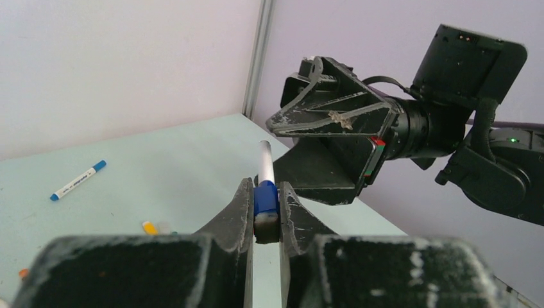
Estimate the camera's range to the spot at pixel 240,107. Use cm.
91.7
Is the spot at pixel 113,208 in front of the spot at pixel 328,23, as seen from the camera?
Yes.
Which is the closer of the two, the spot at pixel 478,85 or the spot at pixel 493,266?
spot at pixel 478,85
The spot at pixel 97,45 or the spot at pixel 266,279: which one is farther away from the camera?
spot at pixel 97,45
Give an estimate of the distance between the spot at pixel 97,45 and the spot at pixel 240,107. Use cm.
44.7
